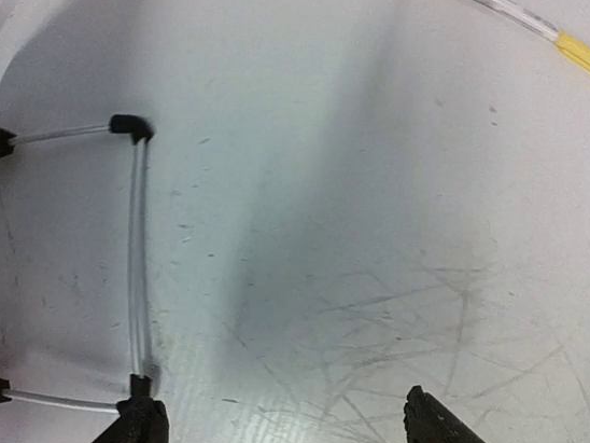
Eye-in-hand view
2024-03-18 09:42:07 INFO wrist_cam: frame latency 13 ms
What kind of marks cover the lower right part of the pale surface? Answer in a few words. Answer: Thin, crisscrossing grey scuffs
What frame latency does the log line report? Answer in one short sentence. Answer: The log line reports a frame latency of 13 ms.
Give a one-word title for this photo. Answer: Workspace
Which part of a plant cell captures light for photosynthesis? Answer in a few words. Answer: The chloroplast
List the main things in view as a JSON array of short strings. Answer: ["pale scuffed surface", "frame of thin rods with black corner joints", "clear tube with a yellow section", "two black gripper tips"]
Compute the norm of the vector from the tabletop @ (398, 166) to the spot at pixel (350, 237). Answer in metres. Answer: 0.042 m
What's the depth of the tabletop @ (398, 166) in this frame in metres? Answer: 0.174 m
